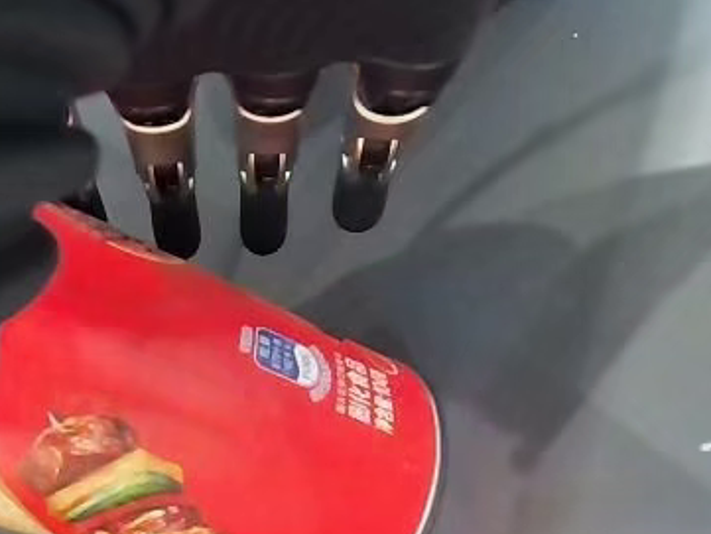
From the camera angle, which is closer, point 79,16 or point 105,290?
point 79,16

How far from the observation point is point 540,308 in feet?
0.56

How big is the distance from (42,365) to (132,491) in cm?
3.3

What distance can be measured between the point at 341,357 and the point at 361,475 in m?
0.03

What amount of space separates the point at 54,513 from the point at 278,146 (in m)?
0.10

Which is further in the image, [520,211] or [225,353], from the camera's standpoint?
[520,211]

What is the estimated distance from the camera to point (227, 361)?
12.4cm

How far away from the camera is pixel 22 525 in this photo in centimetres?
11.3

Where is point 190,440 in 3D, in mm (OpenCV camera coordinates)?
(-32, 35, 118)

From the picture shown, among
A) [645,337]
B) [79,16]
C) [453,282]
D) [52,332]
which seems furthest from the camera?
[453,282]

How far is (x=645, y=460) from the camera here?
0.446 feet

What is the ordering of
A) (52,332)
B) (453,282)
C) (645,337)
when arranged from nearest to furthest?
(52,332)
(645,337)
(453,282)

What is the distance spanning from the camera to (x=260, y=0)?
0.253 ft

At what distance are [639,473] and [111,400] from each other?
104mm

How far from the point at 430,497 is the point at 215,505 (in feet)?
0.20

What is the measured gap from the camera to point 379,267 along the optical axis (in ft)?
0.76

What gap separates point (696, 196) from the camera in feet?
0.51

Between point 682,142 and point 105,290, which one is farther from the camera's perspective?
point 682,142

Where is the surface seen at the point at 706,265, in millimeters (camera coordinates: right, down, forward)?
(69, 1, 146)

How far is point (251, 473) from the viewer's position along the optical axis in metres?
0.13

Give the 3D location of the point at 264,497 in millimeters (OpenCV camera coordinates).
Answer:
(-20, 52, 136)

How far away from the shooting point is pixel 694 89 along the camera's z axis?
16.8 cm

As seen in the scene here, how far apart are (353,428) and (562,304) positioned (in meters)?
0.06
